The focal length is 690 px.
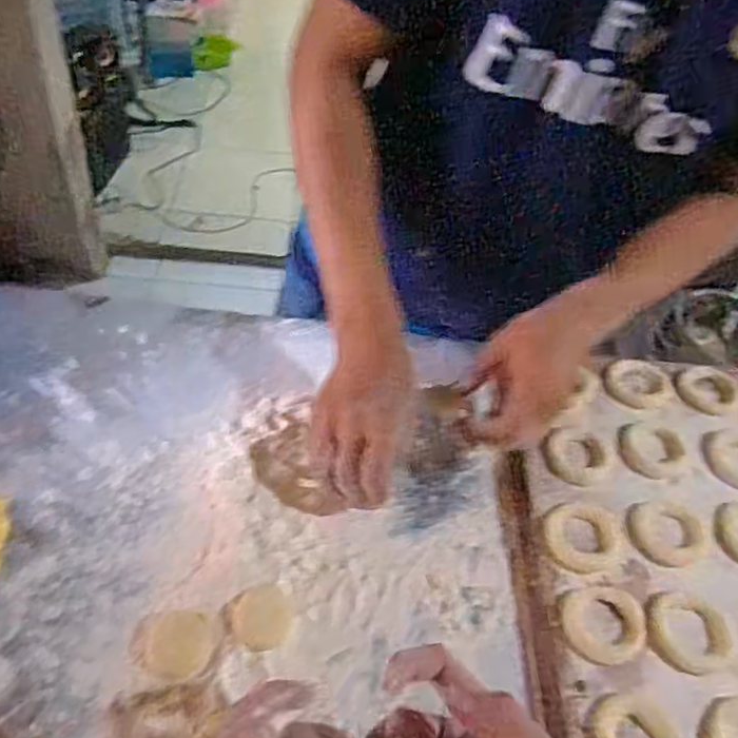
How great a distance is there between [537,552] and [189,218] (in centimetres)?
211.2

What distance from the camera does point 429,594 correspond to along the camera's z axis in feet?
1.944

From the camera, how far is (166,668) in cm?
52.4

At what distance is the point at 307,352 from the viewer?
737 millimetres

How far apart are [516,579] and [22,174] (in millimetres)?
1662

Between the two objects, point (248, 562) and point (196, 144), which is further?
point (196, 144)

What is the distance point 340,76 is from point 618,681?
0.553 m

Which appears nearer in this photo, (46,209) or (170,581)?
(170,581)

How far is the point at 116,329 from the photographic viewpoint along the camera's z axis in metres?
0.724

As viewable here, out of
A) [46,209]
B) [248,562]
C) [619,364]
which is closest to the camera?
[248,562]

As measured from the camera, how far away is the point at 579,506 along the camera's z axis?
636 millimetres

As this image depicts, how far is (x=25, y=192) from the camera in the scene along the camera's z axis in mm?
1749

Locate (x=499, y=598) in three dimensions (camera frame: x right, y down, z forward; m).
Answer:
(0.110, 0.194, 0.599)

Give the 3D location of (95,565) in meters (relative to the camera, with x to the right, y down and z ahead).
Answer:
(-0.227, 0.163, 0.571)

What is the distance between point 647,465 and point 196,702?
45.5 centimetres

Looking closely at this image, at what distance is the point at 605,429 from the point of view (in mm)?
711

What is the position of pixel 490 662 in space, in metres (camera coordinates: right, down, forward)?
(0.097, 0.234, 0.565)

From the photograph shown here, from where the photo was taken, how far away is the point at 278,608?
0.554 metres

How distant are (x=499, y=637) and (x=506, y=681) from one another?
0.034m

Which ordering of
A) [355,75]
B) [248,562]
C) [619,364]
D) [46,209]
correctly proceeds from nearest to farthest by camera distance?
[248,562] < [355,75] < [619,364] < [46,209]

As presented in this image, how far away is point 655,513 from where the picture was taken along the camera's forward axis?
25.33 inches

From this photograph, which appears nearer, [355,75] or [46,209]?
[355,75]

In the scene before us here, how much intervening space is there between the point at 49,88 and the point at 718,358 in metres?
1.872
